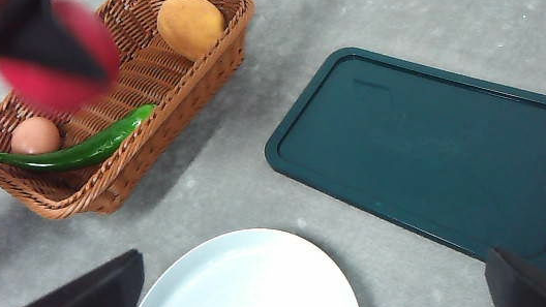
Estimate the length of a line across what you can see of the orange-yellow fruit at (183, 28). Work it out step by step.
Physical span ~ 6.4 cm
Edge pixels: (168, 45), (210, 2)
Apparent span = sqrt((210 - 168)**2 + (45 - 2)**2) = 60 px
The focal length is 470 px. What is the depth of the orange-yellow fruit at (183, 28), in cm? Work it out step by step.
Distance from the camera = focal length * physical span / apparent span = 470 * 6.4 / 60 = 50.1 cm
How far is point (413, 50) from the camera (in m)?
0.482
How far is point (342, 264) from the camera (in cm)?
37.2
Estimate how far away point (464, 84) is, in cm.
43.6
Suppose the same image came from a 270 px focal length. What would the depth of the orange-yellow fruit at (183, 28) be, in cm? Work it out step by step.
Distance from the camera = focal length * physical span / apparent span = 270 * 6.4 / 60 = 28.8 cm
